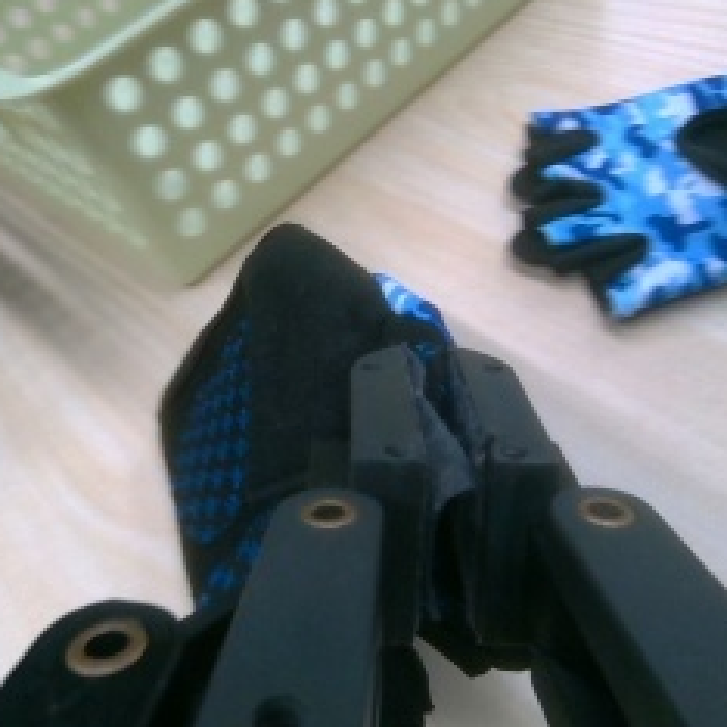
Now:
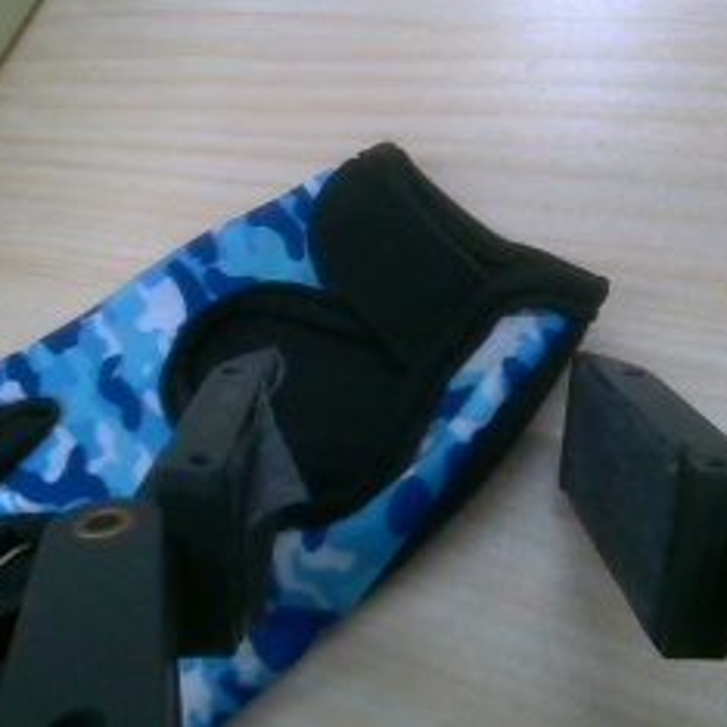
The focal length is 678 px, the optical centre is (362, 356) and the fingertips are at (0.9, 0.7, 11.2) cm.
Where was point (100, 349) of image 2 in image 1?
[630, 119]
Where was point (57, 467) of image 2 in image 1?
[595, 163]
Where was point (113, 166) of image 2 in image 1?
[631, 44]
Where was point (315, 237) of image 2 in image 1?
out of view
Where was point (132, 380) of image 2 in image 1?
[650, 136]
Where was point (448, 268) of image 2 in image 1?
out of view
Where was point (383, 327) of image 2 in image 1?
out of view
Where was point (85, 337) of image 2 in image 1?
[621, 111]
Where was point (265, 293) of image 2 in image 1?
out of view
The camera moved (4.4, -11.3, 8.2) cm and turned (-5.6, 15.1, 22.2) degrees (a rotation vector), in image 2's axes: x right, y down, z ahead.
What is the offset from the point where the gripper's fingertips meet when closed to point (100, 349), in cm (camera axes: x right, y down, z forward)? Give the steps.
Same point in image 1: (630, 119)
Lens distortion: small
Without the rotation = (630, 119) rotated by (5.6, -15.1, -22.2) degrees = (331, 6)
Shift in y = 6 − 349 = -343 px
Pixels from centre = 6 − 356 = -350 px
Depth = (focal length × move down − pixels from centre × move ahead) ÷ shift = (678 × (-11.3) − (-350) × 8.2) ÷ (-343) = (-7661.4 − (-2870)) ÷ (-343) = -4791.4 ÷ (-343) = 14.0 cm
Right of the camera = (x − centre x) × depth ÷ focal length = (100 − 362) × 14.0 ÷ 678 = -5.4 cm
Down from the camera = (y − centre y) × depth ÷ focal length = (349 − 356) × 14.0 ÷ 678 = -0.1 cm
From the fingertips = (right, down, depth) − fingertips = (-5.4, -0.1, 14.0) − (0.9, 0.7, 11.2) = (-6.3, -0.8, 2.8) cm
Between the fingers? no
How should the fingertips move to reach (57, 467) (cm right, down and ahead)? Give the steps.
Same point in image 1: (595, 163)
Lens distortion: small
Without the rotation = (595, 163) rotated by (5.6, -15.1, -22.2) degrees = (316, 59)
Shift in y = 59 − 467 = -408 px
Pixels from centre = 59 − 356 = -297 px
Depth = (focal length × move down − pixels from centre × move ahead) ÷ shift = (678 × (-11.3) − (-297) × 8.2) ÷ (-408) = (-7661.4 − (-2435.4)) ÷ (-408) = -5226 ÷ (-408) = 12.8 cm
Right of the camera = (x − centre x) × depth ÷ focal length = (57 − 362) × 12.8 ÷ 678 = -5.8 cm
Down from the camera = (y − centre y) × depth ÷ focal length = (467 − 356) × 12.8 ÷ 678 = 2.1 cm
From the fingertips = (right, down, depth) − fingertips = (-5.8, 2.1, 12.8) − (0.9, 0.7, 11.2) = (-6.7, 1.4, 1.6) cm
Between the fingers? no
